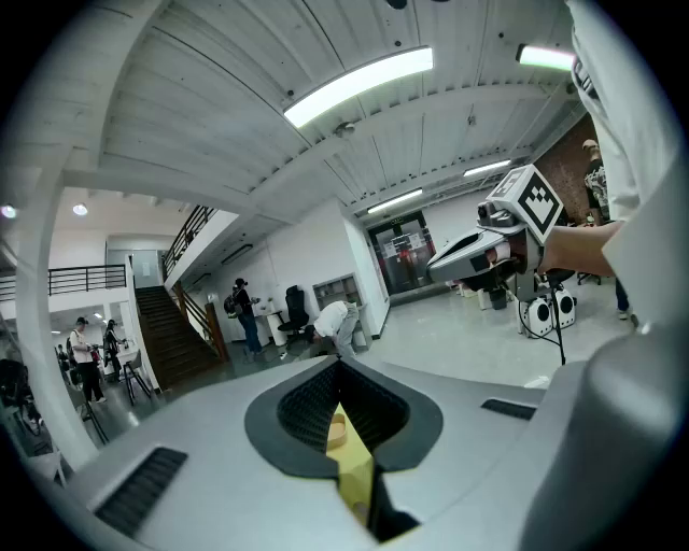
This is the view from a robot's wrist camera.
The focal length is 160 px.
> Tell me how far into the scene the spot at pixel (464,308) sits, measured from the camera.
282.0 centimeters.
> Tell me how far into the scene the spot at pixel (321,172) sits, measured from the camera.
231.1 centimeters.
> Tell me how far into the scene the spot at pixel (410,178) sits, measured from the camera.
318.5 centimeters.
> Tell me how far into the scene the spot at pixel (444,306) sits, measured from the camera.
340.2 centimeters.
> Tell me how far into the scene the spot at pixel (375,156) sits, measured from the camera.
223.3 centimeters.
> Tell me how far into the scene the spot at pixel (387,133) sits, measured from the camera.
177.7 centimeters.
